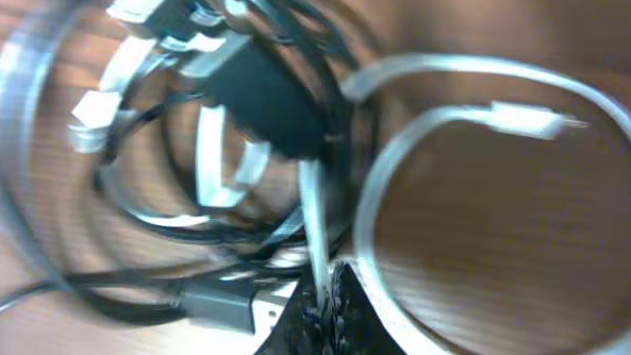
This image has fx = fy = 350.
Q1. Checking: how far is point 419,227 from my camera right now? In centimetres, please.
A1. 12.3 cm

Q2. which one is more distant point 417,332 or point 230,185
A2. point 230,185

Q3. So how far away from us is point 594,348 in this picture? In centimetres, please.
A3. 10.7 cm

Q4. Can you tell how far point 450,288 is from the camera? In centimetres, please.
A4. 11.9 cm

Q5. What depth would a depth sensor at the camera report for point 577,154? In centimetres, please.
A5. 10.9 cm

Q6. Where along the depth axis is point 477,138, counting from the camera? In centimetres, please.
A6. 11.8 cm

